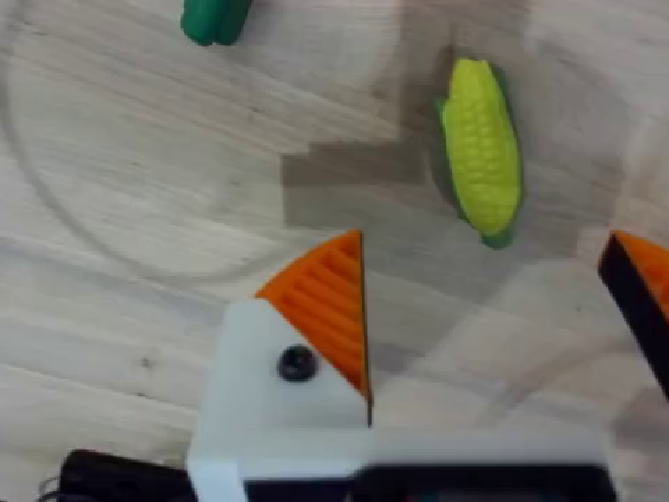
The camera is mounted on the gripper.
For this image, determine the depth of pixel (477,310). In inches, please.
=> 11.8
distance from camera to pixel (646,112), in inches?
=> 10.4
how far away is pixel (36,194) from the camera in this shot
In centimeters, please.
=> 28.1
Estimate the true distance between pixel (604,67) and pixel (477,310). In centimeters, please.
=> 14.8
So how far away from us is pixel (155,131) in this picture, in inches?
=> 10.6
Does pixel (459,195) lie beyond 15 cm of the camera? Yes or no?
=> yes
